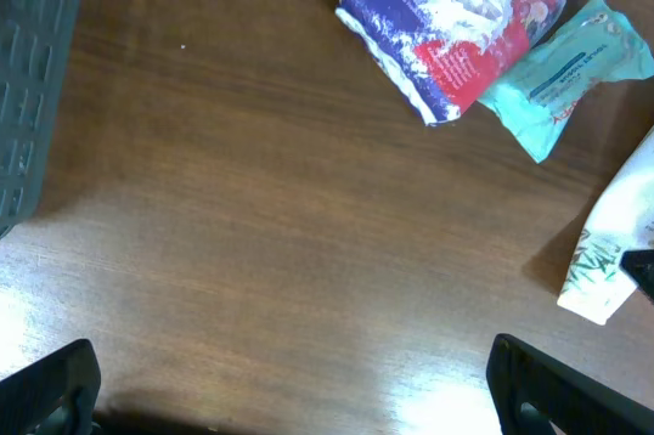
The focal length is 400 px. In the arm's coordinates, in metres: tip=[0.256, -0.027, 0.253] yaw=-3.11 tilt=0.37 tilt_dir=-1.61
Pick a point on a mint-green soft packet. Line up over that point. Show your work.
Mint-green soft packet: at (596, 52)
Going straight down, the gripper lands at: (286, 232)
Error right in the image ≈ 0.240 m
Error up in the image ≈ 0.149 m
Image right, in the arm's axes = (cos(yaw), sin(yaw)) = (cos(-3.11), sin(-3.11)) = (-1.000, -0.032)
Image up, in the arm's axes = (-sin(yaw), cos(yaw)) = (0.032, -1.000)
Move = error right × image right + error up × image up = 0.240 × (-1.000, -0.032) + 0.149 × (0.032, -1.000) = (-0.235, -0.157) m
Target = tip + move = (0.256, -0.027) + (-0.235, -0.157) = (0.021, -0.184) m
Distance to move = √((-0.235)² + (-0.157)²) = 0.283 m
Lined up already (within 0.02 m)? 0.283 ≥ 0.02, so no
